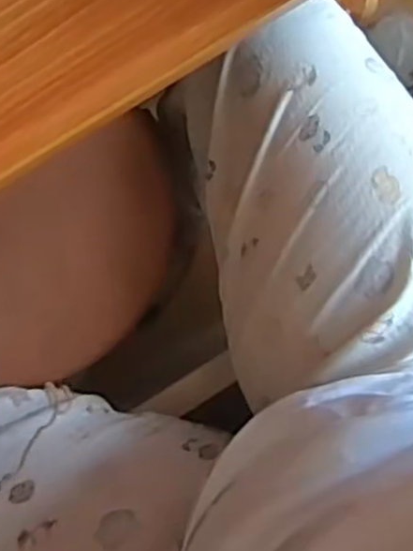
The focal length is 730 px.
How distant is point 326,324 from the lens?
0.52m

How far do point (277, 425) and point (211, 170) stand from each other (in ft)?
0.69

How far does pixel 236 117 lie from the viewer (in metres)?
0.54

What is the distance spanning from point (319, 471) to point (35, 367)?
0.848 feet

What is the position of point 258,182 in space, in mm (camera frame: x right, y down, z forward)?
(39, -71, 542)

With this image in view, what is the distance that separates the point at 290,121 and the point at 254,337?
0.17 m

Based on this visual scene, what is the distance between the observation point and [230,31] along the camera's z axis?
0.997 feet

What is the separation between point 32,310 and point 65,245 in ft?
0.18

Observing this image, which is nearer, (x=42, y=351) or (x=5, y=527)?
(x=5, y=527)

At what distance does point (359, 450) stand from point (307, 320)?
12.0cm

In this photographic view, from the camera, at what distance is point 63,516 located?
1.727 feet

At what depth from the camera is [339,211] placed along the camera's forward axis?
513 millimetres

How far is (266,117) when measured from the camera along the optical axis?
53.1 centimetres

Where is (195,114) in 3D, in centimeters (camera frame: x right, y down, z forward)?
(-0.9, -13.3, 58.5)

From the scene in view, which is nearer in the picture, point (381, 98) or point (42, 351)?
point (381, 98)

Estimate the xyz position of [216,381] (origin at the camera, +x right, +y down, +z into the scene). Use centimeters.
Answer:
(0.9, 8.7, 63.6)

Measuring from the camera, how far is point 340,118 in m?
0.52

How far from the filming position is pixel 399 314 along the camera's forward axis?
19.74 inches

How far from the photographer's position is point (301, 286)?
0.53m

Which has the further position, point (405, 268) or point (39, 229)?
point (39, 229)
